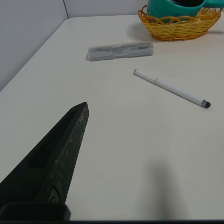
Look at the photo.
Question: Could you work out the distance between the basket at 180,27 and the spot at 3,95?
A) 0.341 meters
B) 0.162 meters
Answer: A

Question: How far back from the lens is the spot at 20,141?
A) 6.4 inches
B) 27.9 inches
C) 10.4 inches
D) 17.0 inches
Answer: C

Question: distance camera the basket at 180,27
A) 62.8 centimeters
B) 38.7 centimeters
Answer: B

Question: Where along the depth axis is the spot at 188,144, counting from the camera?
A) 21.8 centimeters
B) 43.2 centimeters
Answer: A

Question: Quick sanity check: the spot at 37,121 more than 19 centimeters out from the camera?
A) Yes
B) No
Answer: A

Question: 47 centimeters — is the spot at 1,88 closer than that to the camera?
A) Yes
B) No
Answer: A

